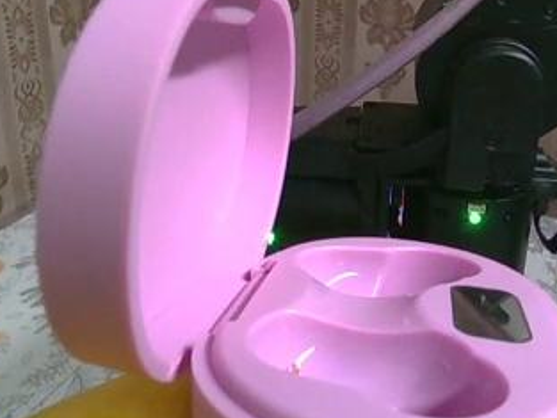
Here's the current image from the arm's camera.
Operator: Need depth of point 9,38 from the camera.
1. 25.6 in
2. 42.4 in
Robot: 1
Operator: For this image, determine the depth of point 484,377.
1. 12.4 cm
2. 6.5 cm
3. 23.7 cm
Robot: 2
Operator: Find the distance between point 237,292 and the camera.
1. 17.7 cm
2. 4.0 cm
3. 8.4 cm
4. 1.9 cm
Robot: 3
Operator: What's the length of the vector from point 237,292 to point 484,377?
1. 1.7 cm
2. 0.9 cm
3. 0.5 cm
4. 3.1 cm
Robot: 4
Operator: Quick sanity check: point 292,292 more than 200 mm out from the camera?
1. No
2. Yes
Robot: 1
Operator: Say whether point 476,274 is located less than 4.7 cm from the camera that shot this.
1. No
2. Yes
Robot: 1
